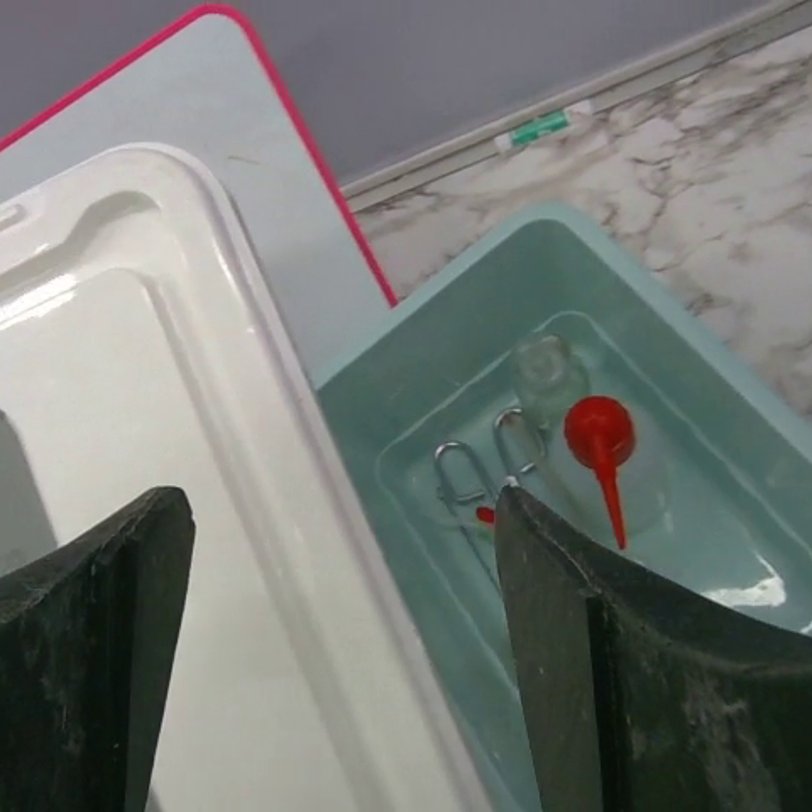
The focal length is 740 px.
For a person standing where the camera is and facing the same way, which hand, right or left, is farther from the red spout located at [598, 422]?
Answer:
left
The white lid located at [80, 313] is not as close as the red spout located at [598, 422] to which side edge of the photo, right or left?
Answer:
right
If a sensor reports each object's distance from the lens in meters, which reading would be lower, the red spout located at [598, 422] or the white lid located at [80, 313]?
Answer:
the white lid
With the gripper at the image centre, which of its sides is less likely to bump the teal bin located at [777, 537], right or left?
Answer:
left
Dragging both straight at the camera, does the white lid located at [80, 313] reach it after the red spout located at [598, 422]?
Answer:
no
